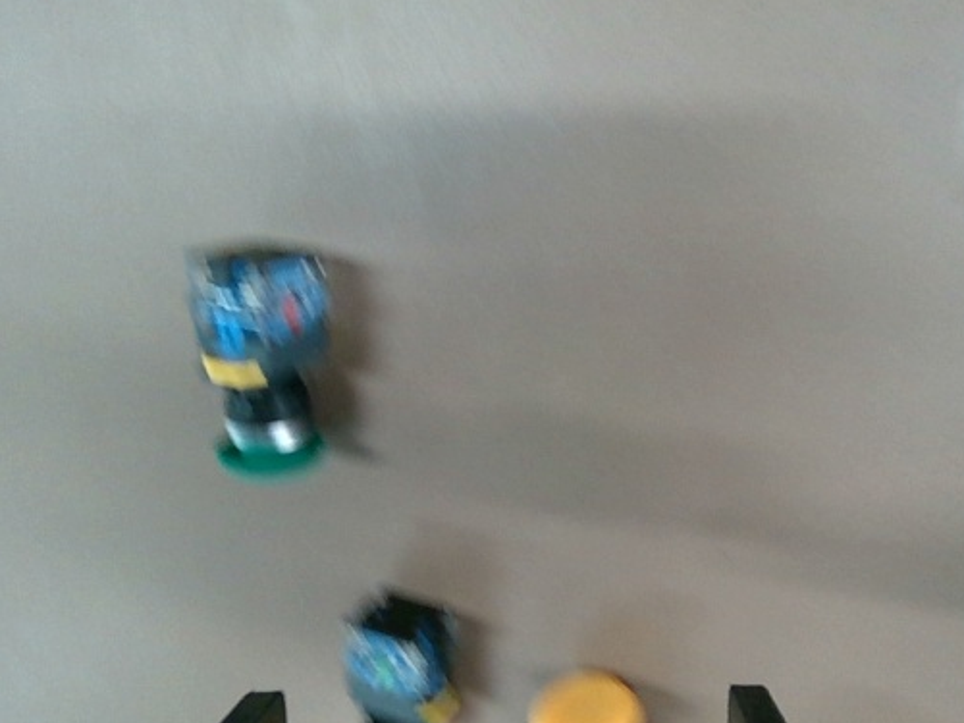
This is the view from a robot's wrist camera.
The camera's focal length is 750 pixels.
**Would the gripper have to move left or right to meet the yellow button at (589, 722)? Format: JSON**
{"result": "right"}

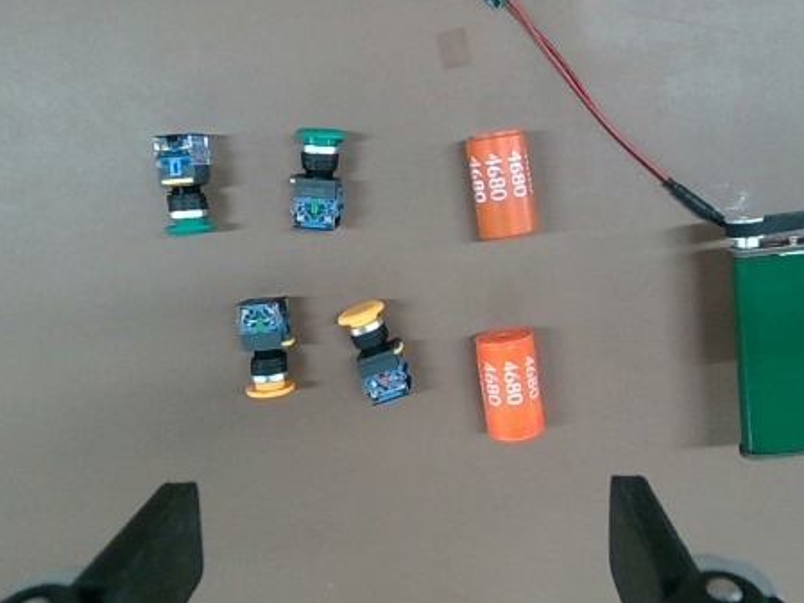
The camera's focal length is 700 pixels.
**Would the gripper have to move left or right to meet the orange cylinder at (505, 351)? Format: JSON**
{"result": "right"}

